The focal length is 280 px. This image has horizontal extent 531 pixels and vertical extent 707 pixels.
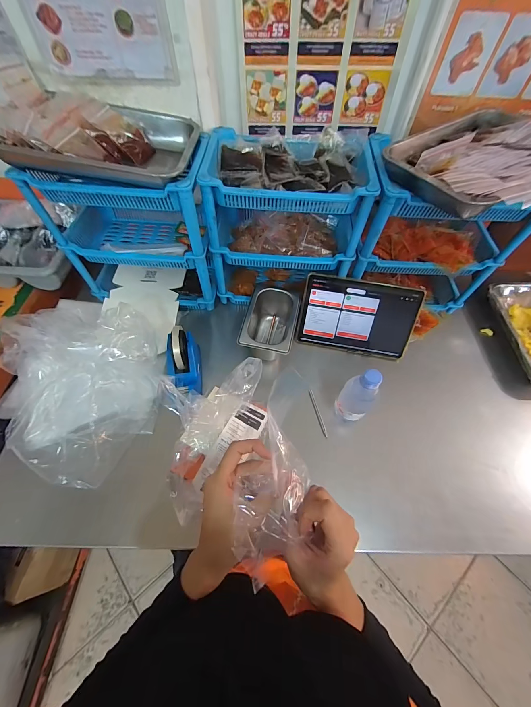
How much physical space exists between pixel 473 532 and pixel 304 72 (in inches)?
35.43

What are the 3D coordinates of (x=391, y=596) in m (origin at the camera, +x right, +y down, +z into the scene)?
(0.486, 0.936, 1.065)

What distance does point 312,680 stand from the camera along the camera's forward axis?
0.312 m

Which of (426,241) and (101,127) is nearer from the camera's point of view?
(101,127)

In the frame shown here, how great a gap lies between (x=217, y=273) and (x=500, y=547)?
2.456 feet

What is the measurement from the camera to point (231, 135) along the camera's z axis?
1.798 ft

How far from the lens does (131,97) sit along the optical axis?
1.693ft

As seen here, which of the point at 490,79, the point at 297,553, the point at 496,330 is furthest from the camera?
the point at 496,330

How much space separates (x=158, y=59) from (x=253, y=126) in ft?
0.660

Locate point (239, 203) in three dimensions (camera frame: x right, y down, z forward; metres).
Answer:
(-0.047, -0.276, 0.513)

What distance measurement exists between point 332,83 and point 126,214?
1.749ft

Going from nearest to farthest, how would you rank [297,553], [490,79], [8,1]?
[297,553] → [8,1] → [490,79]

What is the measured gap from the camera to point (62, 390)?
21.12 inches

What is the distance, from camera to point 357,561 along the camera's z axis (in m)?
1.119

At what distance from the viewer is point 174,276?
72.8 cm

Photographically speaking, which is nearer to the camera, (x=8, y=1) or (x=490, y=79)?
(x=8, y=1)

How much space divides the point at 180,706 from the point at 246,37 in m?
0.947

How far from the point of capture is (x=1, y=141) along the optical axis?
422 millimetres

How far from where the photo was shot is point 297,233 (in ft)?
2.081

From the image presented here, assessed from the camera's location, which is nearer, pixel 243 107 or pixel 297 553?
pixel 297 553

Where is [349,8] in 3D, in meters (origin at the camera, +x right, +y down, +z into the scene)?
(0.138, -0.570, 0.463)

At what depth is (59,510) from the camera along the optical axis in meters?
0.624

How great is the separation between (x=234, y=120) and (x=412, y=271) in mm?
494
